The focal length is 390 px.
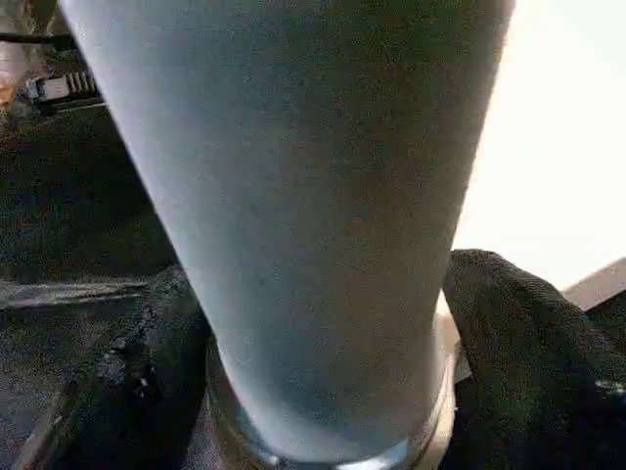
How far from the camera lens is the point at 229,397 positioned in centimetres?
8.4

